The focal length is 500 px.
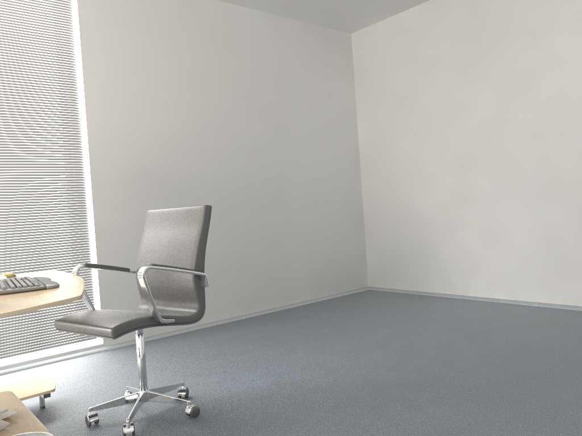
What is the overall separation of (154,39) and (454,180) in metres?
3.07

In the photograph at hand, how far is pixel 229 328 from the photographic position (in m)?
4.38

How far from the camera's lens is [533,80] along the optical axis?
4323 mm

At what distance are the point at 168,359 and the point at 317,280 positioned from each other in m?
2.20

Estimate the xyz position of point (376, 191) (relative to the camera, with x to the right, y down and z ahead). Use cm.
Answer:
(97, -30, 573)

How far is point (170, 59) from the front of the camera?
4369 mm

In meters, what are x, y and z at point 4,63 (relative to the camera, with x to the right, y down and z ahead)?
(-2.05, -1.11, 3.61)

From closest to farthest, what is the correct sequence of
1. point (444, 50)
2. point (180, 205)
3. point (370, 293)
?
point (180, 205), point (444, 50), point (370, 293)

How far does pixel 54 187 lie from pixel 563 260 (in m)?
4.14

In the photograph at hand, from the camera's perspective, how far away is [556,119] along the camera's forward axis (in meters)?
4.20

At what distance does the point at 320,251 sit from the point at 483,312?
180 centimetres

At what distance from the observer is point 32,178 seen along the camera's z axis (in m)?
3.70

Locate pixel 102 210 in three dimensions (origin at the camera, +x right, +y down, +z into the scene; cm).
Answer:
(-148, -6, 395)

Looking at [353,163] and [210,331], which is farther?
[353,163]

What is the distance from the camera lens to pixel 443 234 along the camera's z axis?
5097 mm

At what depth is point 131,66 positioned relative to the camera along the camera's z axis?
414cm

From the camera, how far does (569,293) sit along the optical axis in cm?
421

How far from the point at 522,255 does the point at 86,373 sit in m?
3.67

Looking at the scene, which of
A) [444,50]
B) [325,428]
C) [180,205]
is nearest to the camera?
[325,428]

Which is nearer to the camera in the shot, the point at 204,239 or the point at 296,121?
the point at 204,239

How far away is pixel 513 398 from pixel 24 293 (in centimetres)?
225

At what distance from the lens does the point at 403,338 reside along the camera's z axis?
3.66 metres

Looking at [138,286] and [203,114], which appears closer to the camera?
[138,286]
